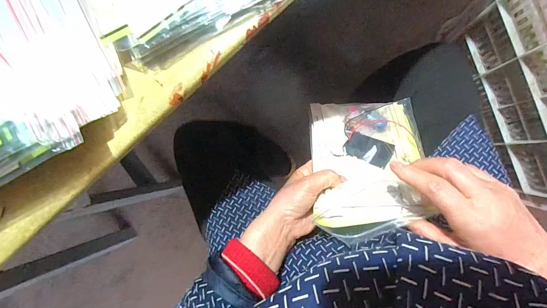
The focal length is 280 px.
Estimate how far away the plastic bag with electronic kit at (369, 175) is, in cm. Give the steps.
Opposite edges: (352, 103), (352, 245)
Physical size ≈ 18.3 cm
Apparent size = 245 - 103 = 142 px
Distance from the camera = focal length · physical size / apparent size = 280 · 18.3 / 142 = 36.1 cm
